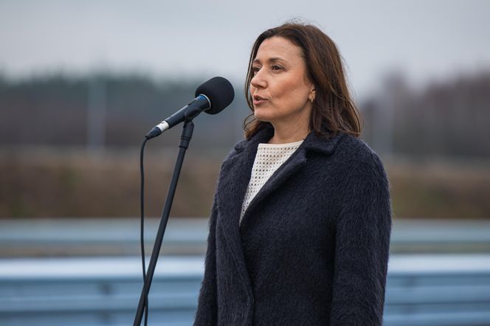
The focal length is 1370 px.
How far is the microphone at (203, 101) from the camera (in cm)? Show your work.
Opposite edges: (147, 140), (225, 78)
Actual size across the line of sight ≈ 38.4 cm
Apparent size = √((225 - 147)² + (140 - 78)²) = 100 px
Distance from the camera = focal length · actual size / apparent size = 1370 · 38.4 / 100 = 526.1 cm
